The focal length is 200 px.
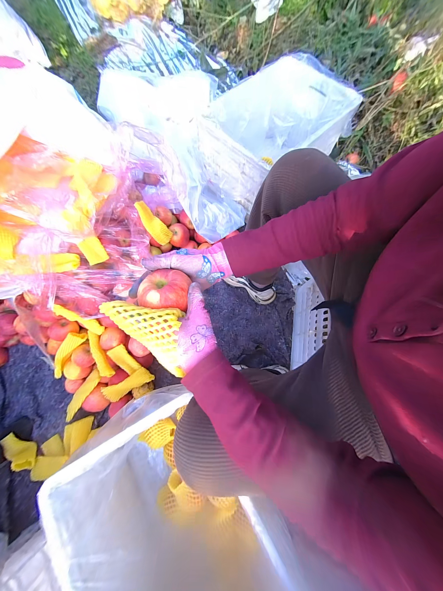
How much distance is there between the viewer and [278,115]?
0.80 meters

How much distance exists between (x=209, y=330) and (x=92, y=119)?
0.65 m

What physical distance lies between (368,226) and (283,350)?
21.67 inches

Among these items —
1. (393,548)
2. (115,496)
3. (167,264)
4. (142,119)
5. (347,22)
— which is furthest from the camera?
(347,22)

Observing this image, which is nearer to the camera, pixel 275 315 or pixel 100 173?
pixel 100 173

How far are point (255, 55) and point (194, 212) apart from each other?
40.64 inches

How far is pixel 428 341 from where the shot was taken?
15.0 centimetres

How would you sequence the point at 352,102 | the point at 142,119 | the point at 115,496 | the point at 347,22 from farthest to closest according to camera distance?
the point at 347,22
the point at 142,119
the point at 352,102
the point at 115,496

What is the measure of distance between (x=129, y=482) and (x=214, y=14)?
2.28 m

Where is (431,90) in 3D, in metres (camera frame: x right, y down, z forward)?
(0.948, -0.923, 0.892)

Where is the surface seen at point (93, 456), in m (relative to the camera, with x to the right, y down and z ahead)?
(-0.252, 0.317, 0.389)

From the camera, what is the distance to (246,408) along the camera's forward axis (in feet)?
0.75

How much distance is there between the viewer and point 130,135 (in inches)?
20.96

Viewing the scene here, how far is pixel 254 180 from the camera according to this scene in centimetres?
64.8

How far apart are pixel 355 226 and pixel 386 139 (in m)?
0.98

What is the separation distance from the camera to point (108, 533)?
42.2cm

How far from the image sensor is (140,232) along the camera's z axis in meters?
0.64

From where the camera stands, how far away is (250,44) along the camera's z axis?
102.4cm

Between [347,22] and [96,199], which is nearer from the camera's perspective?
[96,199]

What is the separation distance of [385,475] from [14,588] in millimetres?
649

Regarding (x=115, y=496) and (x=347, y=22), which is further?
(x=347, y=22)

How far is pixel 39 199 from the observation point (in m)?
0.46

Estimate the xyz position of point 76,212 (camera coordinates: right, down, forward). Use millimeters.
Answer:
(-382, -219, 521)
